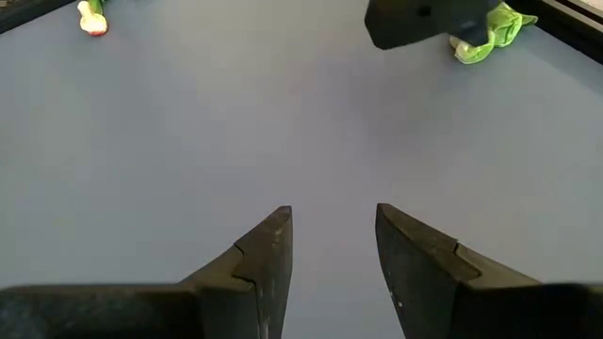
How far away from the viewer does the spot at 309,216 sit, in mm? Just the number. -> 211
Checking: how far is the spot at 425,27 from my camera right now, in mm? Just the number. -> 158
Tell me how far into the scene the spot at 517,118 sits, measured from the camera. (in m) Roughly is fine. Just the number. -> 0.22
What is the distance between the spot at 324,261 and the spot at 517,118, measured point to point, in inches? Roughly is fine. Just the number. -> 7
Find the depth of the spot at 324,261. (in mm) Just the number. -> 194
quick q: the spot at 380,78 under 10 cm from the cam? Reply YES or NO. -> NO
